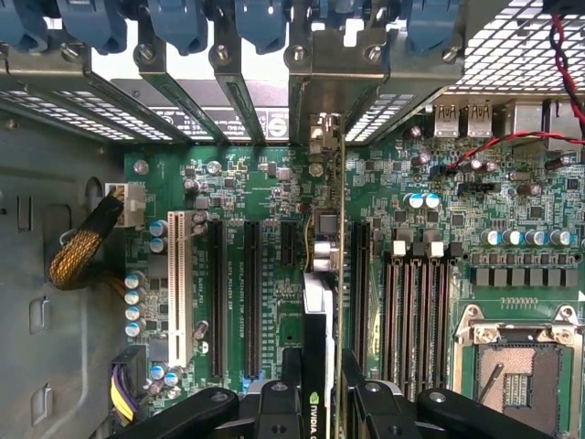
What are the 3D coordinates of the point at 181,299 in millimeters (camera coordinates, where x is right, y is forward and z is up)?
(-61, 199, -42)

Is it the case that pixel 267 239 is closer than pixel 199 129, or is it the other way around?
pixel 199 129

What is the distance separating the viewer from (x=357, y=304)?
208 millimetres

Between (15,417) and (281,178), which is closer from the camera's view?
(15,417)

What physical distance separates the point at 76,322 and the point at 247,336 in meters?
0.089

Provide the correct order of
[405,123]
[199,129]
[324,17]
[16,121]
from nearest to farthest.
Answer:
[324,17] → [16,121] → [199,129] → [405,123]

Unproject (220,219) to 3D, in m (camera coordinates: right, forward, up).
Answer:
(-0.041, 0.208, 0.002)

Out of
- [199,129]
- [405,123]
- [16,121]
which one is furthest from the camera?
[405,123]

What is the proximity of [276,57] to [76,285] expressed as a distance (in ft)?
0.445

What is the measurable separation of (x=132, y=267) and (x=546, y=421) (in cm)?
26.1

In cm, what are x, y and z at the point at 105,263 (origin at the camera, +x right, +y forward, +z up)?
(-10.1, 19.4, -2.2)

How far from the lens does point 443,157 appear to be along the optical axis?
205 millimetres

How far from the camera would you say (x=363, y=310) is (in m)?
0.207

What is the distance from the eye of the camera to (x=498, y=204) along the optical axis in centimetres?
20.8

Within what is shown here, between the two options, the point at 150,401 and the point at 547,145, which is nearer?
the point at 547,145

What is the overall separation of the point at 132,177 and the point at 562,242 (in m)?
0.249

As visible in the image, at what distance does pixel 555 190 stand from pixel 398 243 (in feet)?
0.339

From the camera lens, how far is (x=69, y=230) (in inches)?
6.66

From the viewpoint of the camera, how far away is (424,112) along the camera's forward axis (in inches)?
7.16

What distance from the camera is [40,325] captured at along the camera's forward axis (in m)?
0.151

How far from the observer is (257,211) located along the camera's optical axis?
0.683ft

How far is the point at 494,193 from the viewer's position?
20.8cm

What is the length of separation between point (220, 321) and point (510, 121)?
0.625ft
